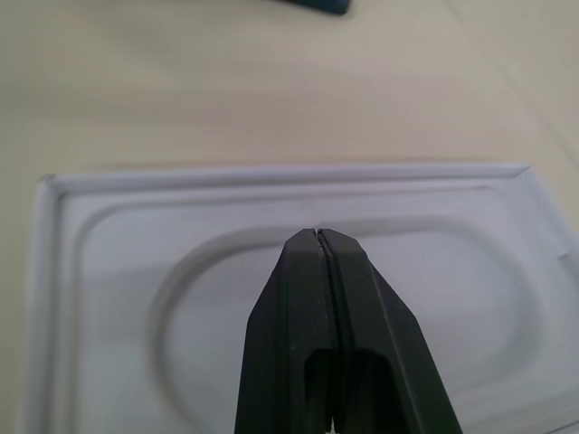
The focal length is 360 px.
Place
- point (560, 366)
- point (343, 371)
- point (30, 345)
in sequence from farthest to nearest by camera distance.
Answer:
1. point (560, 366)
2. point (30, 345)
3. point (343, 371)

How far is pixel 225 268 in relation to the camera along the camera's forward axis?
106 millimetres

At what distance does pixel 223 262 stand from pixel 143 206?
3.0 cm

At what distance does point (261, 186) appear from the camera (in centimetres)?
12.2

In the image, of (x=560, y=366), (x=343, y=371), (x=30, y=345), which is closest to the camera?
(x=343, y=371)

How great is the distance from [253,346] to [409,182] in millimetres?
104

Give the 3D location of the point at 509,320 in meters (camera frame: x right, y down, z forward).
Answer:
(0.077, 0.036, 0.121)

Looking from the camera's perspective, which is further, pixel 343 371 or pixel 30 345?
pixel 30 345

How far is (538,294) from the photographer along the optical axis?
130 millimetres

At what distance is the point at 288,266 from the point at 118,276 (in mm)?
53

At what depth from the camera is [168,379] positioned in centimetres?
8.7

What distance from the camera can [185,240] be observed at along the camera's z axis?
10.6 centimetres

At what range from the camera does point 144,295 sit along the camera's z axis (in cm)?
9.7

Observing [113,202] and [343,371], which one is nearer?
[343,371]

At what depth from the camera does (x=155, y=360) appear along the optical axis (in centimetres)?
8.9

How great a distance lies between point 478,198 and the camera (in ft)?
0.487

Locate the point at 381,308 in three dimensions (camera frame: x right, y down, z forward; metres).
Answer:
(0.017, 0.017, 0.065)

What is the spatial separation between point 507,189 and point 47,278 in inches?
6.90

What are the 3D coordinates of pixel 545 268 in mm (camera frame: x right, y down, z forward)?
(101, 20, 137)

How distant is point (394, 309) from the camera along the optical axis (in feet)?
0.216

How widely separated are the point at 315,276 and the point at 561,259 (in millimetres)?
126

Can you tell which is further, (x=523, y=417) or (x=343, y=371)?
(x=523, y=417)
